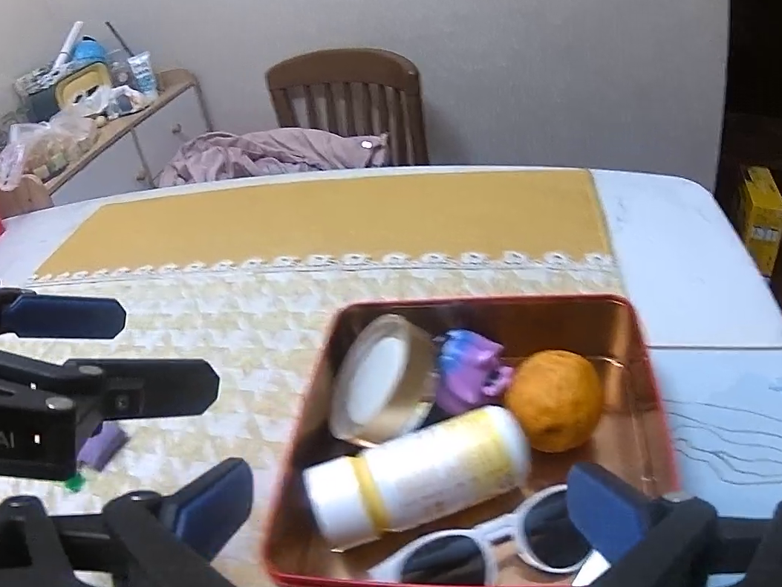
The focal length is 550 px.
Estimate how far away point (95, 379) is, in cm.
13.4
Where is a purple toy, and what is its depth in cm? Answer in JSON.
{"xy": [468, 366], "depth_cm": 30.1}
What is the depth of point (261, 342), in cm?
42.4
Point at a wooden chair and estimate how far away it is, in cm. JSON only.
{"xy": [345, 105], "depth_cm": 119.2}
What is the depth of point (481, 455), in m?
0.259
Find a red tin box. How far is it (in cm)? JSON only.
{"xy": [661, 417], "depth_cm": 24.3}
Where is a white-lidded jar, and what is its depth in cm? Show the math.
Pixel: (379, 377)
Edges: (360, 443), (412, 323)
Apparent span = √((412 - 360)² + (443 - 323)²) = 131 px
Physical span ≈ 7.1 cm
Depth = focal length · physical span / apparent span = 550 · 7.1 / 131 = 29.8 cm
